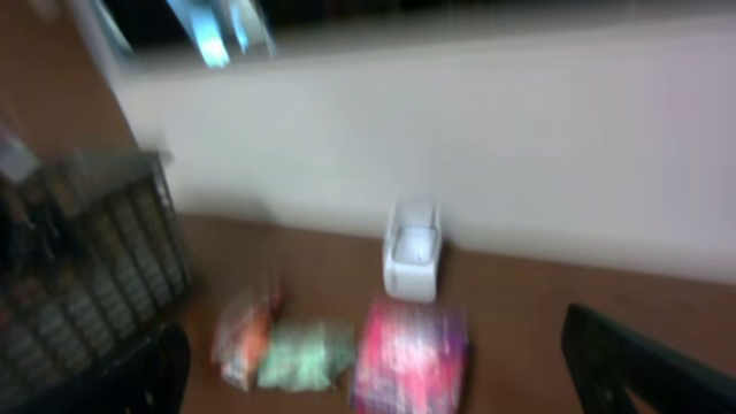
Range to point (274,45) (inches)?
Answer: 27.2 in, roughly.
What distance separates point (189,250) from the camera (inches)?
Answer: About 32.8 in from the camera.
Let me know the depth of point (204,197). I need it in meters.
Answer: About 1.028 m from the camera.
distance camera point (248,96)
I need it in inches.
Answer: I'd say 30.5 in.
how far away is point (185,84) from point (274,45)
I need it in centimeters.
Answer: The distance is about 27.5 cm.
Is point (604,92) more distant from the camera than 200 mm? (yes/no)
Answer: yes
